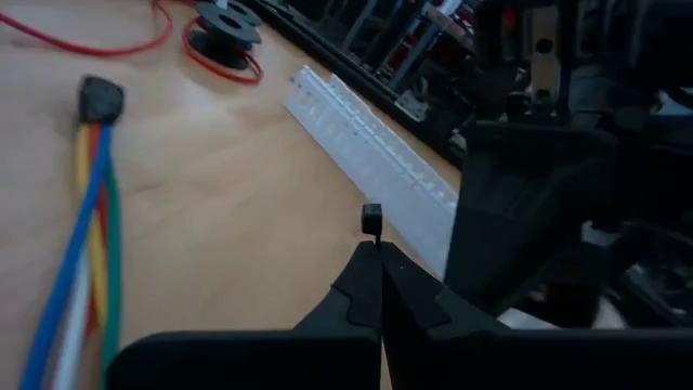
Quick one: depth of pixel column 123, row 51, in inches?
About 10.3 in.
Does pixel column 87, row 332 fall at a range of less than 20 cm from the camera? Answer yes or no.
Yes.
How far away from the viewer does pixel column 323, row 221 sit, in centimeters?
About 25.6 cm.
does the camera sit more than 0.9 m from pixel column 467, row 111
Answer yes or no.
No.
